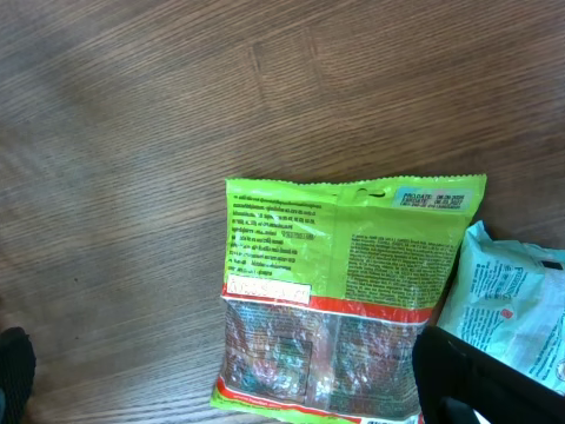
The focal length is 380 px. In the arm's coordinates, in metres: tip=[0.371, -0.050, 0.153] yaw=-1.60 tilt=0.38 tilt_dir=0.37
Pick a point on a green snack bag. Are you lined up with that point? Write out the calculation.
Green snack bag: at (344, 247)
Spot straight below the gripper: (259, 247)
Offset right in the image ≈ 0.049 m
Offset up in the image ≈ 0.002 m
Image right, in the arm's axes = (cos(yaw), sin(yaw)) = (cos(-1.60), sin(-1.60)) = (-0.029, -1.000)
Image up, in the arm's axes = (-sin(yaw), cos(yaw)) = (1.000, -0.029)
Move = offset right · image right + offset up · image up = 0.049 · (-0.029, -1.000) + 0.002 · (1.000, -0.029) = (0.001, -0.049) m
New position = tip + move = (0.371, -0.050) + (0.001, -0.049) = (0.372, -0.099) m
Distance to move = √(0.001² + (-0.049)²) = 0.049 m
Lined up (within 0.02 m)? 0.049 ≥ 0.02, so no
